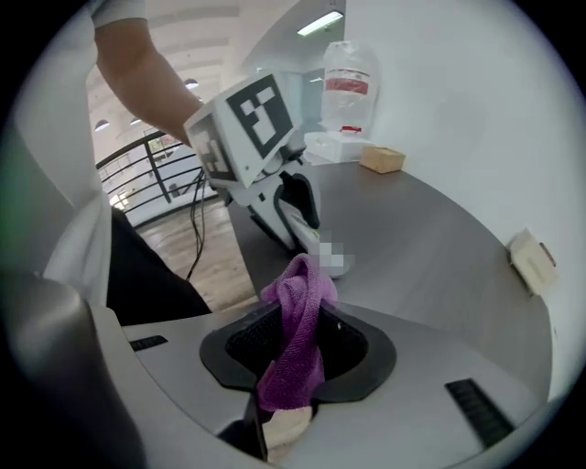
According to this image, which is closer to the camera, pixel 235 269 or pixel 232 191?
pixel 232 191

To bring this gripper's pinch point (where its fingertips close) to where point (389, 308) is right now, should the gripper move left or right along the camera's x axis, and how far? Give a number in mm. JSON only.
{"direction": "right", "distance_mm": 121}

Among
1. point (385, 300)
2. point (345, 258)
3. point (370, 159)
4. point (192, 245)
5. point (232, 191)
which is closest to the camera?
point (232, 191)

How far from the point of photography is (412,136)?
0.448 metres

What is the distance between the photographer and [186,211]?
5.252ft

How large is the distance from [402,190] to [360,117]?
412 millimetres

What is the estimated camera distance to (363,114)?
1.618 ft

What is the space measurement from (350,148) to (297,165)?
0.535m

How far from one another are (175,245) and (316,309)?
169.5cm

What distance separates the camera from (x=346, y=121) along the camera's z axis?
20.52 inches

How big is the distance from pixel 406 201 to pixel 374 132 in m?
0.530

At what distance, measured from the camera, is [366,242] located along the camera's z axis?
220 millimetres

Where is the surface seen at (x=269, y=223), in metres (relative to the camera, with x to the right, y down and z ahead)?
(-0.030, -0.011, 0.149)

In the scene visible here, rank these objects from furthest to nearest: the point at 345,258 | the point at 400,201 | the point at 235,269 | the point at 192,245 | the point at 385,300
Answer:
the point at 192,245
the point at 235,269
the point at 400,201
the point at 345,258
the point at 385,300

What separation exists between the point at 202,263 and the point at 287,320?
1.278 m

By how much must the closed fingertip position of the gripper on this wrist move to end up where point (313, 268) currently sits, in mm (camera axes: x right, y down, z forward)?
(20, -24, 2)

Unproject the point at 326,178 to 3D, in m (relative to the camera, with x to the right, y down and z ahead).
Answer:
(0.091, -0.170, 0.412)

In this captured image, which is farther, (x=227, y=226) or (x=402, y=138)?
(x=227, y=226)

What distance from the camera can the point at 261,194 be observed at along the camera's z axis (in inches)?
5.40

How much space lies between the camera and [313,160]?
0.696 m

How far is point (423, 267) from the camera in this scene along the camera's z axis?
0.182 meters

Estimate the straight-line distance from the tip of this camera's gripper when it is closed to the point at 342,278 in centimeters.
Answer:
9.4

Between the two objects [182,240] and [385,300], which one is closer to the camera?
[385,300]

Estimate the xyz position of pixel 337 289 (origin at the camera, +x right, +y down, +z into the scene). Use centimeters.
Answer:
(4.9, 7.1, 16.0)

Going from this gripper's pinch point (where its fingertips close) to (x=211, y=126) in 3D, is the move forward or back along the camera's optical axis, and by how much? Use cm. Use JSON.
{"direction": "back", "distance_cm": 4.4}

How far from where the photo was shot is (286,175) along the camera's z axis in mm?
162

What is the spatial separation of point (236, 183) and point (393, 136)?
0.811 meters
